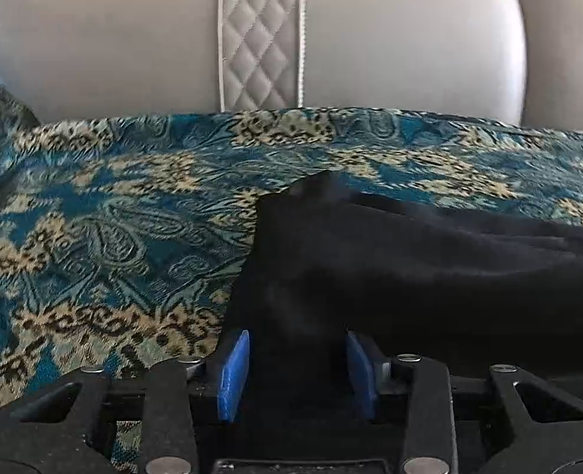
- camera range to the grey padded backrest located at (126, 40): 415mm
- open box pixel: not in view
